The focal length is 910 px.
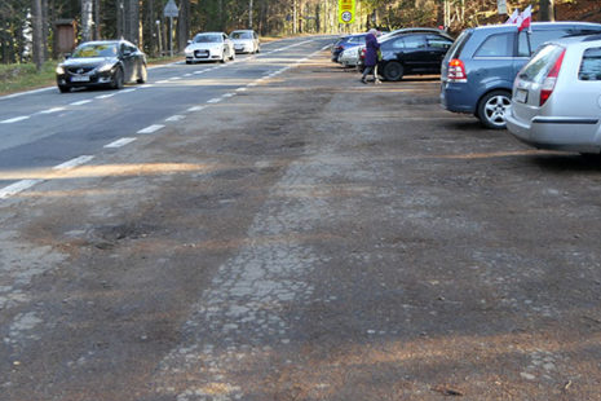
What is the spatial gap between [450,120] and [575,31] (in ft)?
9.69

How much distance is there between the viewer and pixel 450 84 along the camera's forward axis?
16.2 m

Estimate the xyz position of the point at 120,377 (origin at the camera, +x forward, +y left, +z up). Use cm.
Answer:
(462, 91, -89)

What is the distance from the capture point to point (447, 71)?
1635 cm

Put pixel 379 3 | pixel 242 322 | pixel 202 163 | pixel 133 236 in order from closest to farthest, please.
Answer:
pixel 242 322 → pixel 133 236 → pixel 202 163 → pixel 379 3

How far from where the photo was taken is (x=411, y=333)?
522cm

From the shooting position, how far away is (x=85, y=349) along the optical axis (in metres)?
5.02

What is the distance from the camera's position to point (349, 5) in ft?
204

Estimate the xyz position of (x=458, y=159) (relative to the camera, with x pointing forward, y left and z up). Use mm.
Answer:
(12367, -2122, 557)

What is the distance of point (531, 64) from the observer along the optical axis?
11.6m

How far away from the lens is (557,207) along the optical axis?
8.91m

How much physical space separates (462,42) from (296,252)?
33.2 ft

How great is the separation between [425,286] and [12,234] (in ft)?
12.6

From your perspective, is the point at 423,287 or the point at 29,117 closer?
the point at 423,287

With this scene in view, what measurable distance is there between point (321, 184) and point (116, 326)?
5247 millimetres

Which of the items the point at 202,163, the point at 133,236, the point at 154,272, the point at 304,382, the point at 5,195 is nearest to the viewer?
the point at 304,382

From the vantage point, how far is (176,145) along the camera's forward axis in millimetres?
14165

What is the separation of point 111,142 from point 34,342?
382 inches

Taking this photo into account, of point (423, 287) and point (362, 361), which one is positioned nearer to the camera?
point (362, 361)

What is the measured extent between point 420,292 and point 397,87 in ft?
73.9

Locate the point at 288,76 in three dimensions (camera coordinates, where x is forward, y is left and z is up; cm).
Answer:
(3443, 45, 470)

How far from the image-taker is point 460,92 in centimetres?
1604

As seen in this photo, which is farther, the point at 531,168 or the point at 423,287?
the point at 531,168
